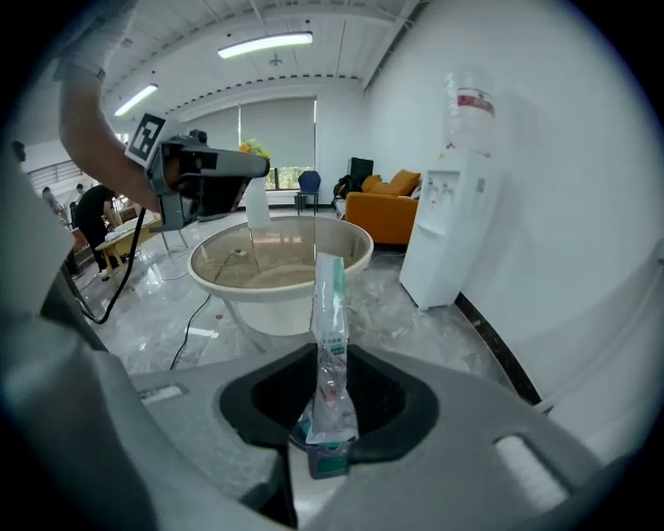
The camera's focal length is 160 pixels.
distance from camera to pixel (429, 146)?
Around 105 centimeters.
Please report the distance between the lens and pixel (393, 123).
Around 163 centimeters.
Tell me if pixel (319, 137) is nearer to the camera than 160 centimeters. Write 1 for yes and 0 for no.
0
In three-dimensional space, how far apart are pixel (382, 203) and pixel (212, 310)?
Around 143 centimeters.
